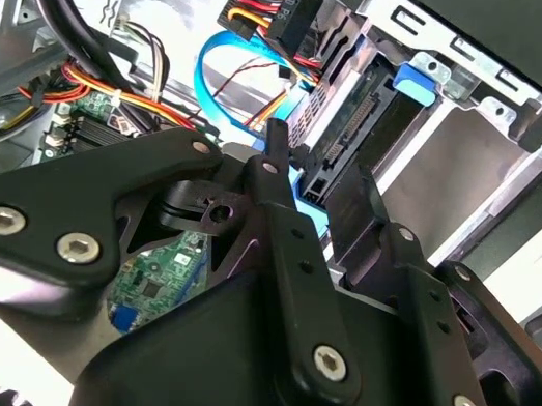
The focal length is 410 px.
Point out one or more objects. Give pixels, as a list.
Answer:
- blue flat cable (199, 82)

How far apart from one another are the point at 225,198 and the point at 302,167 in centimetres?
8.4

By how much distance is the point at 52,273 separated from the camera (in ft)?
0.203

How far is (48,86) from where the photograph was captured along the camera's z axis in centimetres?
28.6

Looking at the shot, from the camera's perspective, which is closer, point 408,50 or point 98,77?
point 408,50

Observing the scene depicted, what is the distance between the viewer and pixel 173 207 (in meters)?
0.108

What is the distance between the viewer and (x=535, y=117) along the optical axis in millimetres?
154

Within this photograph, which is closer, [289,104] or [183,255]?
[289,104]

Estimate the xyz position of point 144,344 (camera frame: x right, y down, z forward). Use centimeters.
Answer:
(-1.9, 2.1, 6.3)

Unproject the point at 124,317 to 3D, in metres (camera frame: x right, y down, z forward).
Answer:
(-0.153, 0.120, 0.437)

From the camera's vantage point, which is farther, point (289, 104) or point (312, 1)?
point (289, 104)

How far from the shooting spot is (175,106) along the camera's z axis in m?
0.324

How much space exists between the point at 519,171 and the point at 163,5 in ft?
0.824

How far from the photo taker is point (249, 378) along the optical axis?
2.57 inches

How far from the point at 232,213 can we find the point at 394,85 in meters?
0.087

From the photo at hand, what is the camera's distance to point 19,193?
0.234 ft

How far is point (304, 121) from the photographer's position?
0.694 feet

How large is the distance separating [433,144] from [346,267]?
7.02 inches
